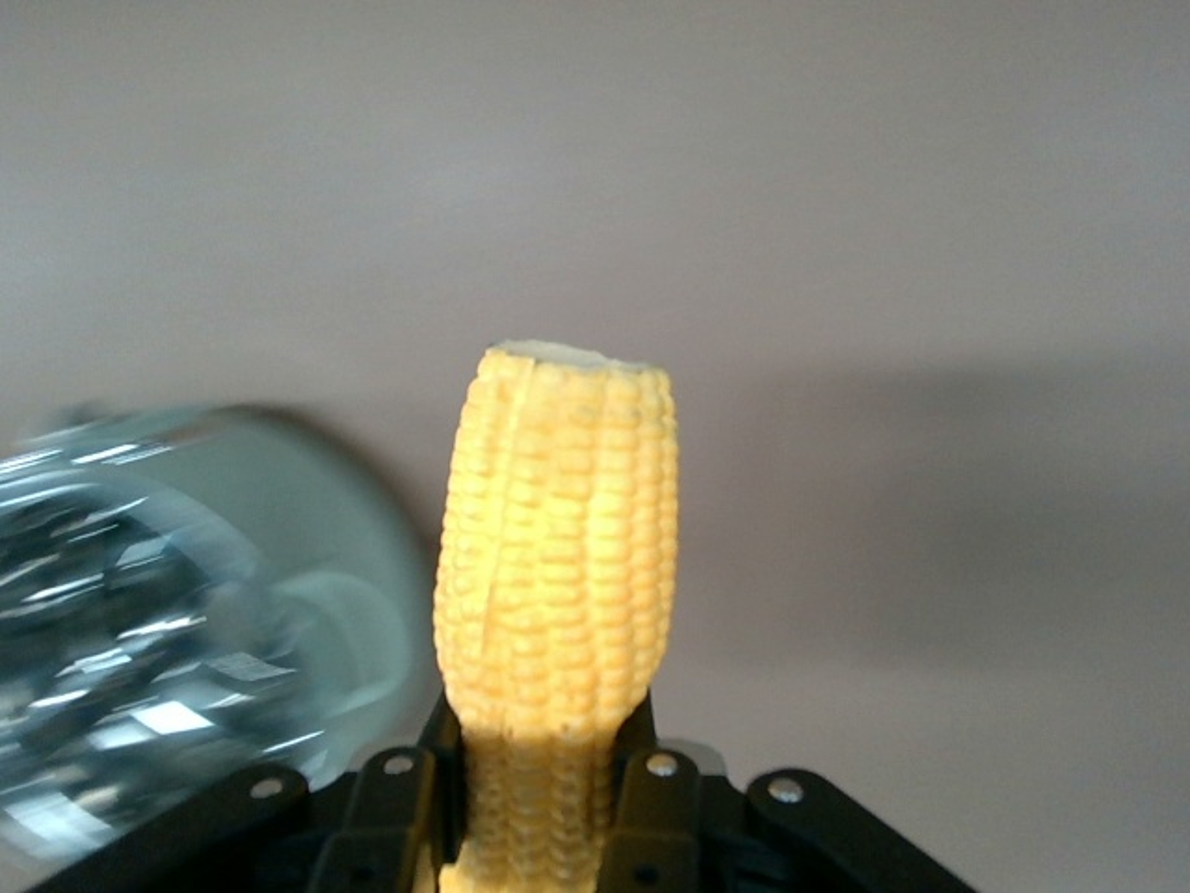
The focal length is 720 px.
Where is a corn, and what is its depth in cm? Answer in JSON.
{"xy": [560, 525], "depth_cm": 11.8}
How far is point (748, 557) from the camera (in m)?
0.433
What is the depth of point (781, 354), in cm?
40.3
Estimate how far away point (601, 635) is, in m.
0.121
